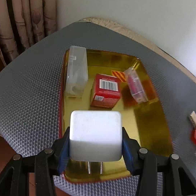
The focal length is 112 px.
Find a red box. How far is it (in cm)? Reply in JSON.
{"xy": [105, 90], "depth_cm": 18.0}
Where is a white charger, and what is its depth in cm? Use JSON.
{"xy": [95, 135], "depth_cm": 9.1}
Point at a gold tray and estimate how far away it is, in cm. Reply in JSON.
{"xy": [151, 128], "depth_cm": 19.7}
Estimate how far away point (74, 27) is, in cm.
36.9
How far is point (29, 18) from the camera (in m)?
0.409
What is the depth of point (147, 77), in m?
0.225
